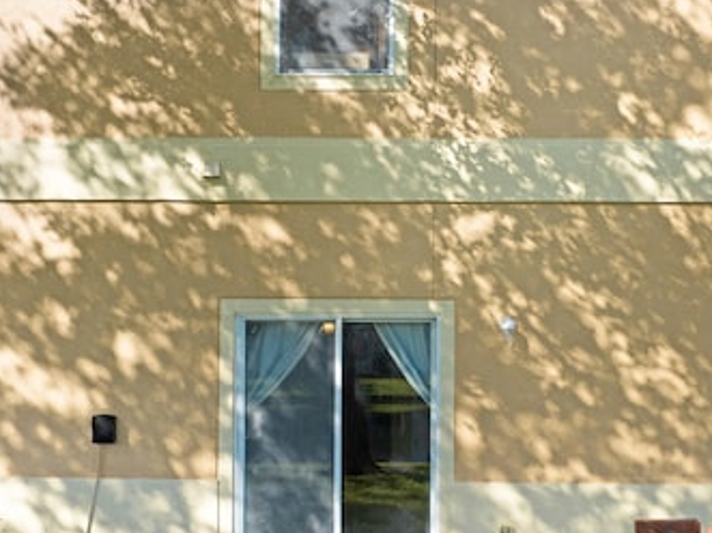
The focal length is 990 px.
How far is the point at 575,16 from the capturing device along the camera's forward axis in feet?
26.2

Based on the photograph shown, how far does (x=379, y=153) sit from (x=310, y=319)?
144 cm

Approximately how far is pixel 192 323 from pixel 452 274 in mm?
2127

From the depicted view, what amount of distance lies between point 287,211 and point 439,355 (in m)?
1.68

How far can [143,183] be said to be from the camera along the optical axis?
8.18 meters

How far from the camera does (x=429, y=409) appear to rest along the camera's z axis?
26.0 ft

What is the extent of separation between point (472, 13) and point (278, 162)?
196cm

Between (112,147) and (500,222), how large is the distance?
3.17 m

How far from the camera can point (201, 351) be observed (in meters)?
8.10

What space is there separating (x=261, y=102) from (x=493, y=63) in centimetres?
189

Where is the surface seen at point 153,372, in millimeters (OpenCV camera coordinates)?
(-1612, 860, 8121)

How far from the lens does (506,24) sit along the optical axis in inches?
316

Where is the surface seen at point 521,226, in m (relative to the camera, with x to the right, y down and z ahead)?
(1.33, -0.32, 7.90)

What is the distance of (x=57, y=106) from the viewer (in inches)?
328

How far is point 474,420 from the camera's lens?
7823 mm

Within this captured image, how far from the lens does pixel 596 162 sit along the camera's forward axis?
7.87 meters

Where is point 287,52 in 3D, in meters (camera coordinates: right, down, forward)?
(-0.55, -1.73, 8.26)

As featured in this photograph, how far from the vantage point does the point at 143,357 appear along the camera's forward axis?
8.13 metres
